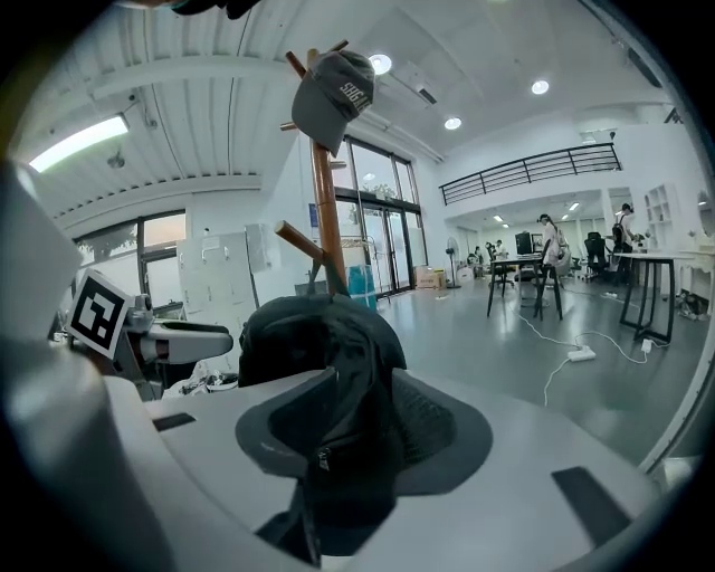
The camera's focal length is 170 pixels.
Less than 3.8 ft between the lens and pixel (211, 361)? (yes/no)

no

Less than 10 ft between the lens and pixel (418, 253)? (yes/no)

no

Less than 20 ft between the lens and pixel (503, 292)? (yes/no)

yes

